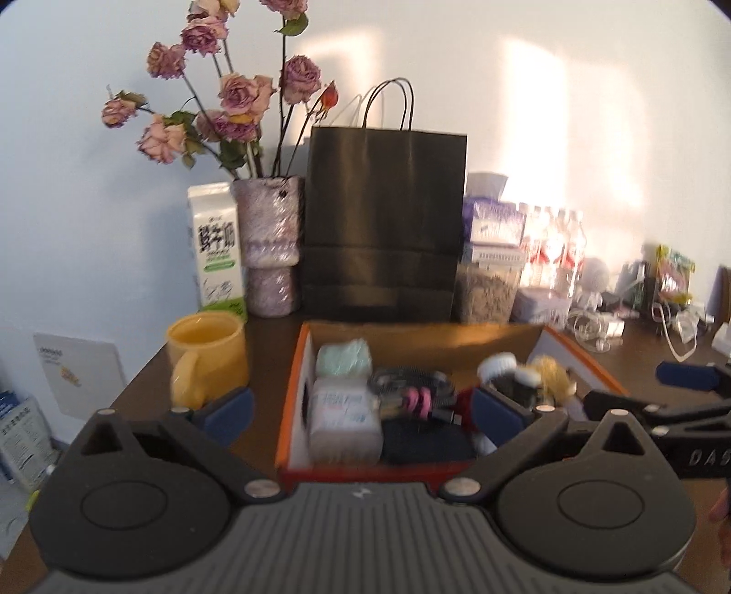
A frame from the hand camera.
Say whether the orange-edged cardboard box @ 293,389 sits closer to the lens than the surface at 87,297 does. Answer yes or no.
Yes
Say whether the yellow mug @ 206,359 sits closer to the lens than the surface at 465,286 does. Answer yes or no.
Yes
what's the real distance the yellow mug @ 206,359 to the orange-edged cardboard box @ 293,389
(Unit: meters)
approx 0.117 meters
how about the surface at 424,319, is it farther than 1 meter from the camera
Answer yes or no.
No
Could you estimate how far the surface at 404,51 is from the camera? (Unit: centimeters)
The surface at 404,51 sits about 51.4 centimeters away.
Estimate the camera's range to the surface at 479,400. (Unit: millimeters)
Looks like 126 millimeters.
